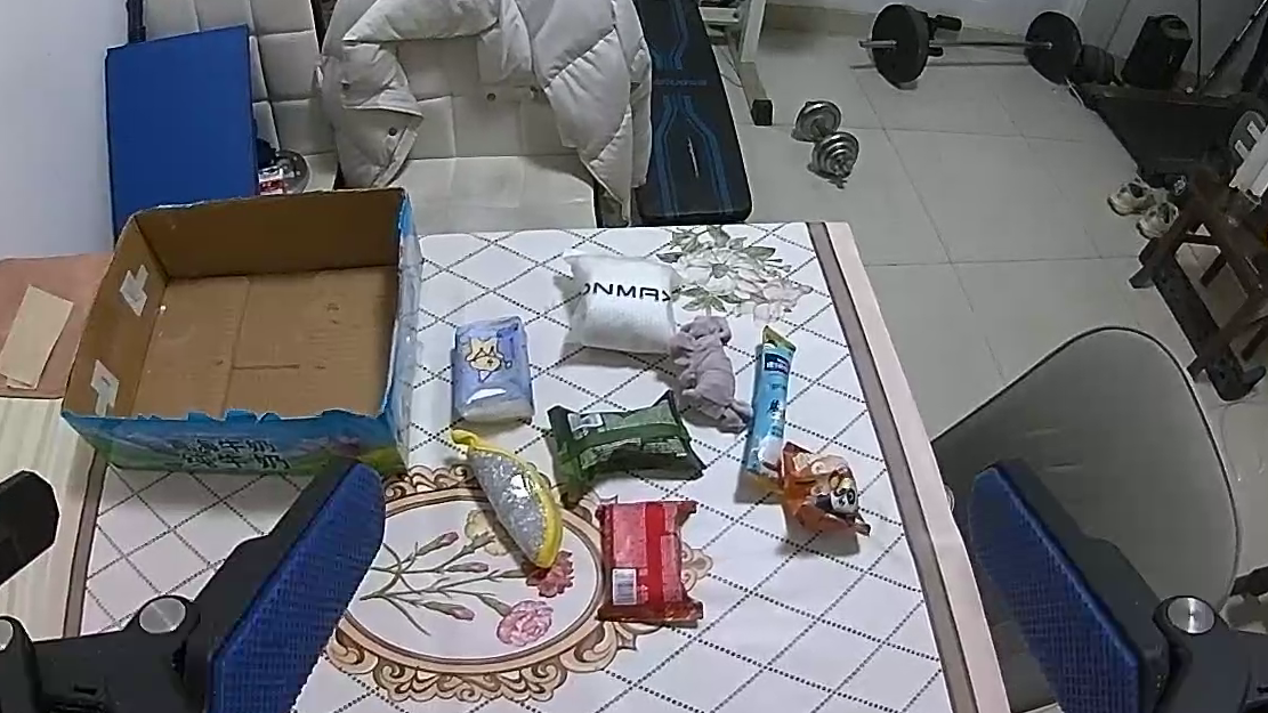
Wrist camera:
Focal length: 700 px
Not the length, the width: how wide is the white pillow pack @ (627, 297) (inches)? 3.7 inches
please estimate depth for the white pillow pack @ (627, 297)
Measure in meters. 0.650 meters
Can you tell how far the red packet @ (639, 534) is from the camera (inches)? 20.8 inches
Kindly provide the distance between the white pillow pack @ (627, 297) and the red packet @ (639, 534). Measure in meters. 0.221 meters
